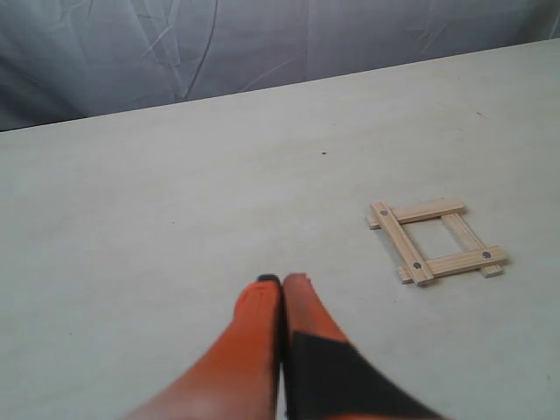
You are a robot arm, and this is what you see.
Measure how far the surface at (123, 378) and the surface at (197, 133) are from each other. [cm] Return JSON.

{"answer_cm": 36.3}

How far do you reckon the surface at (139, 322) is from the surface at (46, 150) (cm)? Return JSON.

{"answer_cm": 32.5}

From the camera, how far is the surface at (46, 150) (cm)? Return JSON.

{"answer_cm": 59.9}

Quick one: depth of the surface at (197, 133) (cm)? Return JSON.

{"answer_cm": 63.5}

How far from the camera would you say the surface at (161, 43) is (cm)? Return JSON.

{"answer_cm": 75.8}

